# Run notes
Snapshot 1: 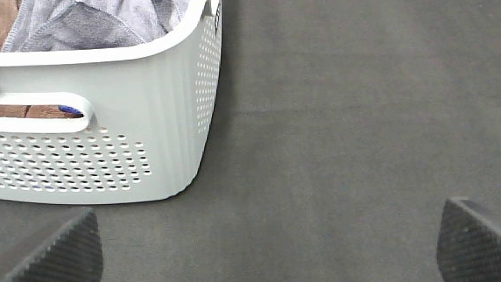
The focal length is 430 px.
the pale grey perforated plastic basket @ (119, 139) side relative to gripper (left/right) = Left.
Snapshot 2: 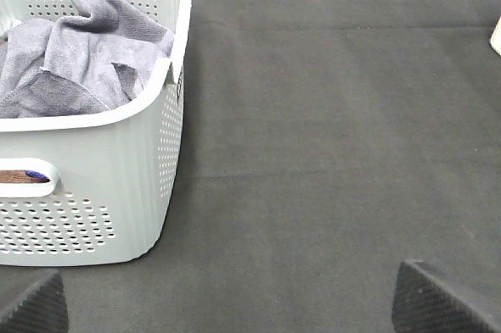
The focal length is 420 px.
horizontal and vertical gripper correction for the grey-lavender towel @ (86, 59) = 158mm left, 35mm up.
